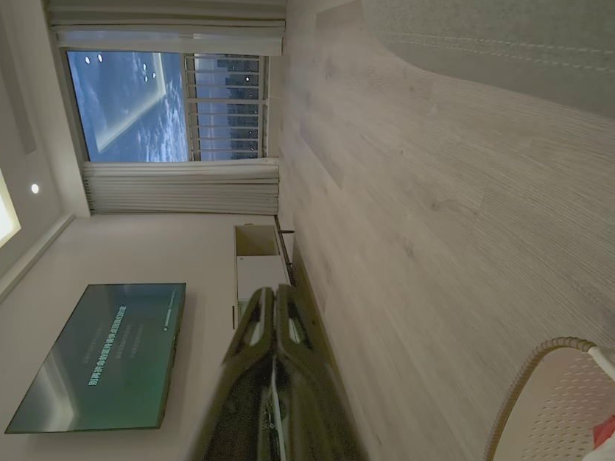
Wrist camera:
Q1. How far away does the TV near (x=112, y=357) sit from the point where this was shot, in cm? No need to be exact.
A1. About 186 cm

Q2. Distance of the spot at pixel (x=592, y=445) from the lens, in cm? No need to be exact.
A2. About 49 cm

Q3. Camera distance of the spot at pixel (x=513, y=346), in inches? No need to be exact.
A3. About 27 in

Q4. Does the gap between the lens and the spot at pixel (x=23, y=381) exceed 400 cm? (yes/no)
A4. No

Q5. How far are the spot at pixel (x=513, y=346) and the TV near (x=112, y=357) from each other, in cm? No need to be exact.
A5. About 191 cm

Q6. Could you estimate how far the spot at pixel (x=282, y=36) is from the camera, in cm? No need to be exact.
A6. About 326 cm

